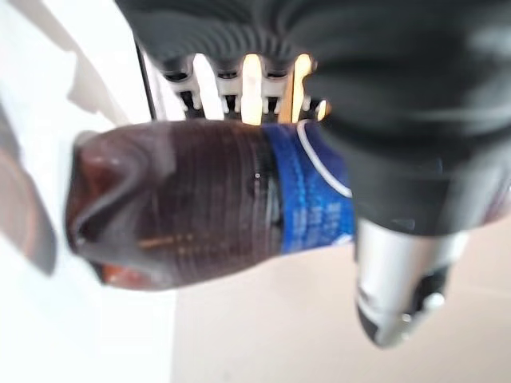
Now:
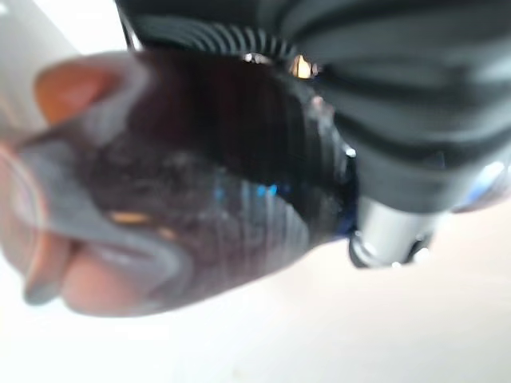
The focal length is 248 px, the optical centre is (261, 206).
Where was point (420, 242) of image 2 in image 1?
on the gripper
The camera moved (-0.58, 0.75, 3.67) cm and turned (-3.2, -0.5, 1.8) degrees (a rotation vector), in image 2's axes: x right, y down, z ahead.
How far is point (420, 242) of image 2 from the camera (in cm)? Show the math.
Match in image 1: it moves with the camera, so can't triangulate
Depth ≈ 8.3 cm
